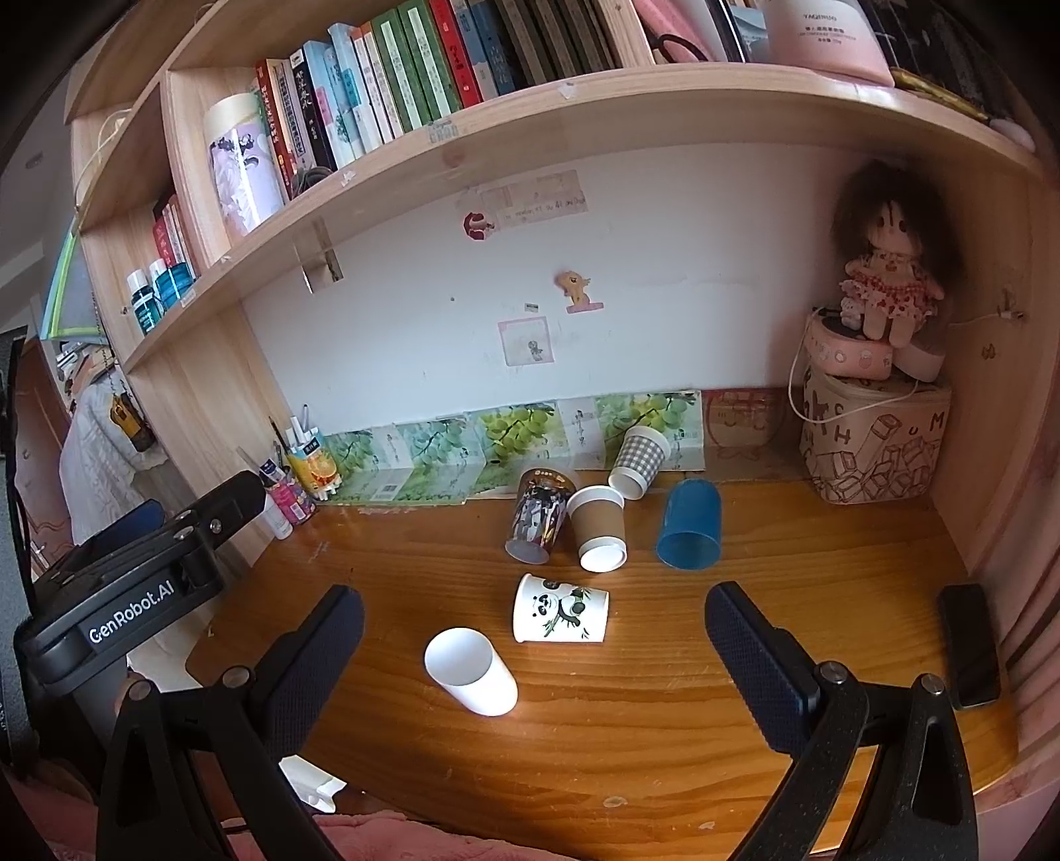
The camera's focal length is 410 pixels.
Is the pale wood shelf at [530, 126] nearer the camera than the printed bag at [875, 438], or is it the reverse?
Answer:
pale wood shelf
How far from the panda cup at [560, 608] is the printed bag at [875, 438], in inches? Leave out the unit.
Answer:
16.3
